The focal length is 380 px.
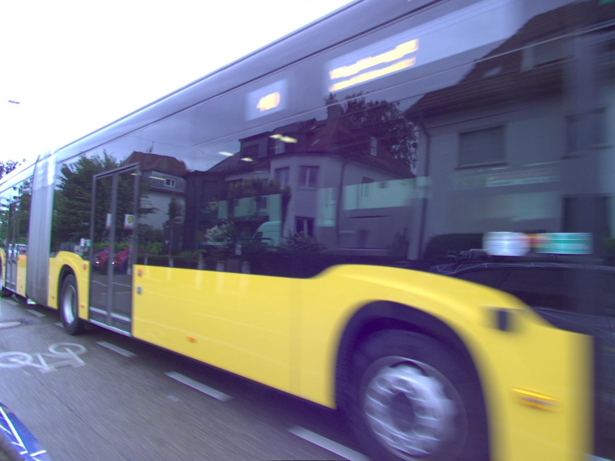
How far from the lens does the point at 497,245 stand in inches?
74.4

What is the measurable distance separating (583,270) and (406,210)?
885mm

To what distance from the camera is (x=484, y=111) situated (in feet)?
6.21

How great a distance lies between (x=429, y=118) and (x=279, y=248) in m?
1.37

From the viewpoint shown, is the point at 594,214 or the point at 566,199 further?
the point at 594,214

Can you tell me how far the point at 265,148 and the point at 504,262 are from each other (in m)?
3.15

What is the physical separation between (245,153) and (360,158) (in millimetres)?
2644

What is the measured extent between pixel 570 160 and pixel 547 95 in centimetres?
33

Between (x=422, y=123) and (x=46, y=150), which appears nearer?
(x=422, y=123)

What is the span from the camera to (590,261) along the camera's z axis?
159cm

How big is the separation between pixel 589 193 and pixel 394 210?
2055 millimetres

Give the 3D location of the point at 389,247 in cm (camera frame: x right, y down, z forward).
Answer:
(48, 9, 222)

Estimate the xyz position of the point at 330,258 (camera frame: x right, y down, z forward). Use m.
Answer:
(0.31, 0.37, 5.19)

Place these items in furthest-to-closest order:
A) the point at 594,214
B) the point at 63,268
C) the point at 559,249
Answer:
the point at 63,268 → the point at 594,214 → the point at 559,249

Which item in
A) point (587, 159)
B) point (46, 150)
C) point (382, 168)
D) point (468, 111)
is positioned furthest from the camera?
point (46, 150)

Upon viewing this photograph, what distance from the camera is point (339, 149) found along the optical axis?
479 cm

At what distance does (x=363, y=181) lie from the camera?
8.33 ft

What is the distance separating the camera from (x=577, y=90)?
173 centimetres

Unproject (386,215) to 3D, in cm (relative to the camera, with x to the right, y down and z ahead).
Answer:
(50, -9, 240)

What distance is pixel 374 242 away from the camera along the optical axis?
233cm

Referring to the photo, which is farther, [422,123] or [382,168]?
[382,168]

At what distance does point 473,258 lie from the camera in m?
1.89

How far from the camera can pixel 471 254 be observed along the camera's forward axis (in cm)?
186
